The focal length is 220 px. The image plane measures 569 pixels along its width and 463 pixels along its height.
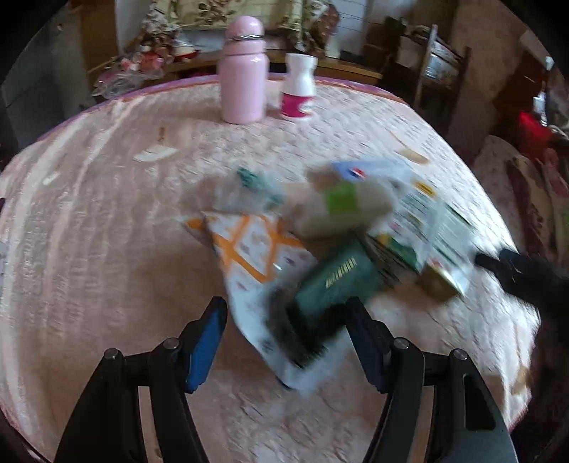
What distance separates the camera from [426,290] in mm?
161

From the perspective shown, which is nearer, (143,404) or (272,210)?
(143,404)

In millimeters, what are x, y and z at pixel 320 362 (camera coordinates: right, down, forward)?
(21, 66, 110)

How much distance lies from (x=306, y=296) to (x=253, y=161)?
0.576 ft

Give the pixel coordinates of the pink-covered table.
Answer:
(89,249)

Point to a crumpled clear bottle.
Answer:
(341,210)

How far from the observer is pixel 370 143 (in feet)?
0.937

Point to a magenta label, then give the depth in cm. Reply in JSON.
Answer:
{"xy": [293, 106], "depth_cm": 27.2}

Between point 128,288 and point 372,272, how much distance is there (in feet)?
0.607

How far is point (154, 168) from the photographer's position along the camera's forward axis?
21.8 cm

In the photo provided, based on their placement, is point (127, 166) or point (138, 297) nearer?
point (138, 297)

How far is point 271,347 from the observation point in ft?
0.346

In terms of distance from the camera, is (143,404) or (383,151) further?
(383,151)

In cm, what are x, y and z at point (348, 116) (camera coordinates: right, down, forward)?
(11.7, -23.3, 33.5)

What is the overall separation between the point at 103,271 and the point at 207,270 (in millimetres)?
106

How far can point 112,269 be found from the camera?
0.486 ft

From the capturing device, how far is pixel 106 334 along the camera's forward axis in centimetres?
11.8

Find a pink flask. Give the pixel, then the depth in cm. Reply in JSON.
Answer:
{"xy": [243, 71], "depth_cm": 21.0}

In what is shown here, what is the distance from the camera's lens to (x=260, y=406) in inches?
4.34

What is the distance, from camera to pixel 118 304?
0.134 m

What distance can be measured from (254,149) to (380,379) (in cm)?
25.6

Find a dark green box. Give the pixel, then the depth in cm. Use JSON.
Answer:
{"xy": [331, 285], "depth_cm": 12.0}
